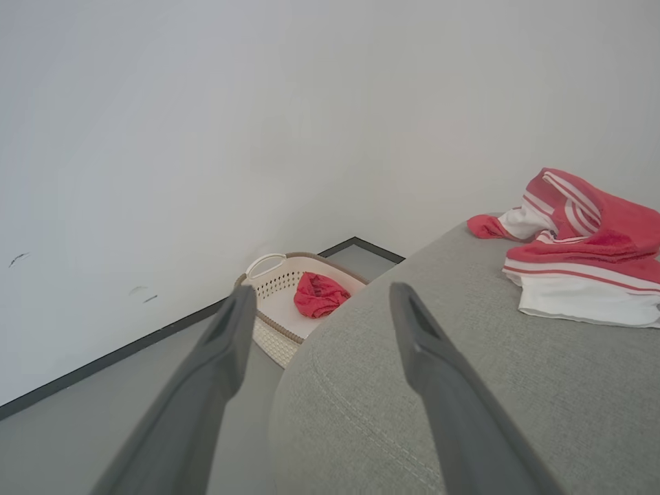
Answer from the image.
Operator: Okay, the spot at column 262, row 109 versus the spot at column 510, row 353: which one's closer to the camera?
Robot: The spot at column 510, row 353.
Operator: Estimate the camera's range to the spot at column 366, row 137.
Robot: Approx. 1051 mm.
Operator: Tell me how far into the scene the spot at column 443, row 431 sits, measured from the camera.
Robot: Approx. 69 mm.
Operator: Can you tell how far the spot at column 485, row 420 is from the camera?
Robot: Approx. 62 mm.
Operator: Kindly provide the distance between the spot at column 443, row 431 and the spot at column 595, row 420.
Robot: Approx. 249 mm.
Operator: Given the spot at column 595, row 420 and the spot at column 492, row 302, return the one closer to the camera.
Robot: The spot at column 595, row 420.
Operator: Estimate the real-world distance between the spot at column 510, row 353 and the spot at column 262, row 109.
Robot: Approx. 699 mm.
Operator: Straight-line distance, the spot at column 485, row 420 to the spot at column 366, row 137?
Robot: Approx. 1061 mm.
